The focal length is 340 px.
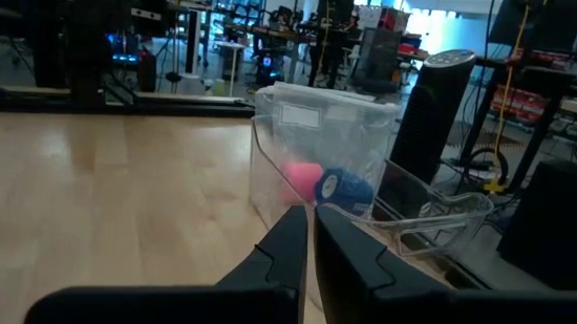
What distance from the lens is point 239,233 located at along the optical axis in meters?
0.381

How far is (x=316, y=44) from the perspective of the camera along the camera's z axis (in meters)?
4.735

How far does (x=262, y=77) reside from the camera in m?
5.191

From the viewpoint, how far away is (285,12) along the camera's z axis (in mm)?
5089

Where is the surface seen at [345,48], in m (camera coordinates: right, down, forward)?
(0.780, -1.555, 4.691)

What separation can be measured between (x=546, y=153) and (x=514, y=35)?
1.028m

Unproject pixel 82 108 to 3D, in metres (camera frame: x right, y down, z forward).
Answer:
(-0.393, -0.102, 0.631)

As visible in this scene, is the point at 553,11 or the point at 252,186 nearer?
the point at 252,186

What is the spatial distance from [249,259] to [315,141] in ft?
1.223

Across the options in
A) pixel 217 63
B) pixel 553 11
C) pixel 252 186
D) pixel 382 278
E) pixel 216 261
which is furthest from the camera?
pixel 217 63

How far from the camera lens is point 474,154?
8.926 ft

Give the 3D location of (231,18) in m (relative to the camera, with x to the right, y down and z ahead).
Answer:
(-0.828, -2.072, 4.862)

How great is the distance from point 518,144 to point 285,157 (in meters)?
3.078

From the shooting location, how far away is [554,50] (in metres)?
2.151

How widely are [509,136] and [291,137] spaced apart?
3137 millimetres

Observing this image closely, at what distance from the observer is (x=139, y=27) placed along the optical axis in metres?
0.515

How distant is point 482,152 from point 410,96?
2036mm

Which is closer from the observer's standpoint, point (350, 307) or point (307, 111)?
point (350, 307)

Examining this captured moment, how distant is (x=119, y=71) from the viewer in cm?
65.3

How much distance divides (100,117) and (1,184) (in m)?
0.263

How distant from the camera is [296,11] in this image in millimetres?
5111

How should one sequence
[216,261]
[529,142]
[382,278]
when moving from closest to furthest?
[382,278], [216,261], [529,142]
